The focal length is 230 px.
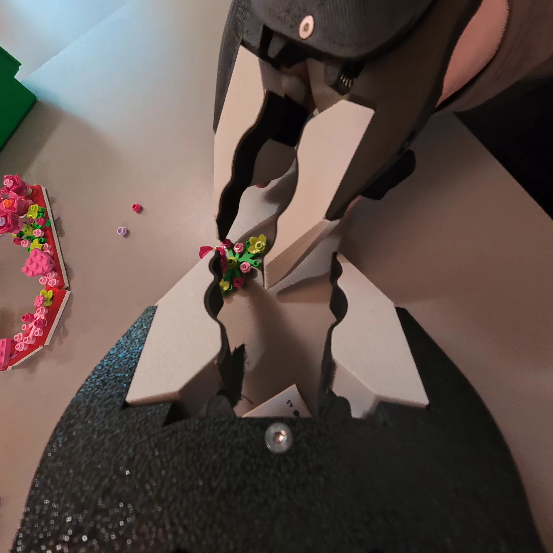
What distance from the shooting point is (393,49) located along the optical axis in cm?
7.2

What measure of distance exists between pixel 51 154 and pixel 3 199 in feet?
0.237

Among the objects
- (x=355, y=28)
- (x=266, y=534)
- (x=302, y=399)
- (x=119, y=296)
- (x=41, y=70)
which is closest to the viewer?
(x=266, y=534)

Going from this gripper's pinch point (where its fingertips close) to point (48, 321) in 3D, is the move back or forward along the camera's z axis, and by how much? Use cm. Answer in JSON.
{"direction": "forward", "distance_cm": 4.4}

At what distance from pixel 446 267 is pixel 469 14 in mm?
109

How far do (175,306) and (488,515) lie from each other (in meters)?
0.097

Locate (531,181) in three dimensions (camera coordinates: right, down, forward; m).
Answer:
(0.151, -0.056, 0.137)

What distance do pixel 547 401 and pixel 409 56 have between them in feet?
0.528

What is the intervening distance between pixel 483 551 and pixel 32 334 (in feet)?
0.903

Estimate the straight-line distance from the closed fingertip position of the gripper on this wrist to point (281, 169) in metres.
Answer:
0.060

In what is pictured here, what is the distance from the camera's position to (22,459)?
0.179 m

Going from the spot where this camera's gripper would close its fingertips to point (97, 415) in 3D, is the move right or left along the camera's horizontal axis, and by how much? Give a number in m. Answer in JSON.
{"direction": "left", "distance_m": 0.044}

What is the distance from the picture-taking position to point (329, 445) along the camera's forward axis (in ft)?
0.159

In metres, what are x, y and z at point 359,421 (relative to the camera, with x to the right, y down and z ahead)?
(0.019, 0.033, 0.052)

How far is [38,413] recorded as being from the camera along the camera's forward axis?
0.186m

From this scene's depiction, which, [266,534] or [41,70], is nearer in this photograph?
[266,534]

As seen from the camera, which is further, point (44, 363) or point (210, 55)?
point (210, 55)

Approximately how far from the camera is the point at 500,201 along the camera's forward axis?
0.136m

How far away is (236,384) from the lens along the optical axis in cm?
15.1

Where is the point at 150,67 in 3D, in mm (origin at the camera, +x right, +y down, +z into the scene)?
(-137, -228, 253)

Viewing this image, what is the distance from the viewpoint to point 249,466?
45mm

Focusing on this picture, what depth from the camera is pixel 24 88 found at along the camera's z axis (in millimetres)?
282

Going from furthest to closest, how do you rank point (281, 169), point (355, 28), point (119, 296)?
point (119, 296)
point (281, 169)
point (355, 28)

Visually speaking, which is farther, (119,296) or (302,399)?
(119,296)

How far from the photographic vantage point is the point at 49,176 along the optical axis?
255 mm

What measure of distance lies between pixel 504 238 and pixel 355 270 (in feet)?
0.309

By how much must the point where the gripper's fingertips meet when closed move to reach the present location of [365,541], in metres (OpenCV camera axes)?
(0.014, 0.058, -0.115)
